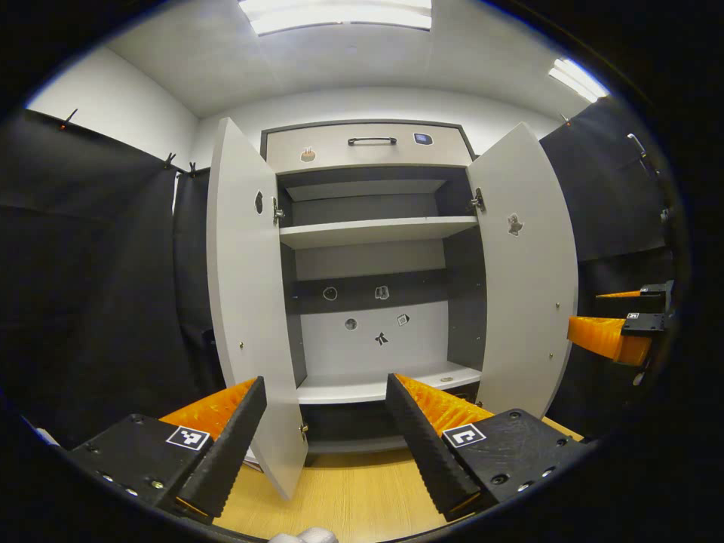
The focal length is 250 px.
Estimate the extra distance from the camera to the point at (163, 308) compared with the point at (475, 323). Give it in cm. Number only. 20.3
does the camera sit more than 40 cm from the point at (188, 301)
Yes or no? yes
Camera-wise, the dark handle @ (372, 140) or the point at (440, 103), which is closer? dark handle @ (372, 140)
Which of the point at (225, 130) or the point at (491, 344) is the shorter distance from the camera? point at (225, 130)
Looking at this photo, what's the depth of the point at (196, 264) (cm)? Number only. 92.1
